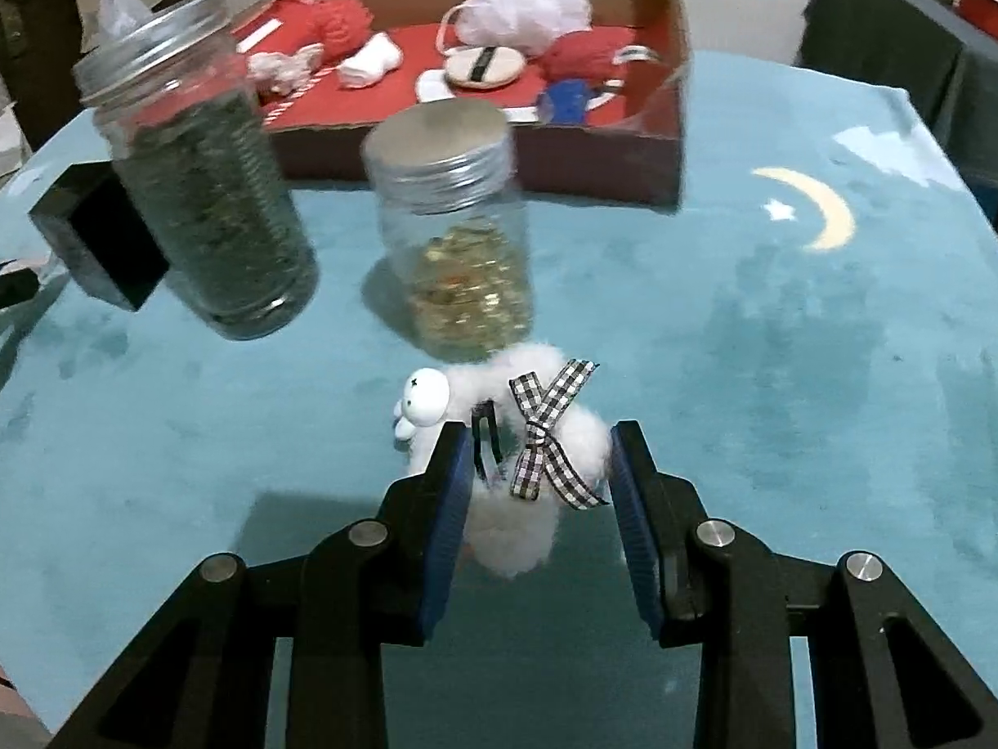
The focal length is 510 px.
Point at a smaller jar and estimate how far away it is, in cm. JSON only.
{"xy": [452, 216], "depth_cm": 12.7}
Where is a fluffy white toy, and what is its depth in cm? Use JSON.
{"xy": [507, 534], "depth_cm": 11.4}
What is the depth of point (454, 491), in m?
0.09
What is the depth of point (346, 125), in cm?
20.3
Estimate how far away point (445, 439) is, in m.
0.11
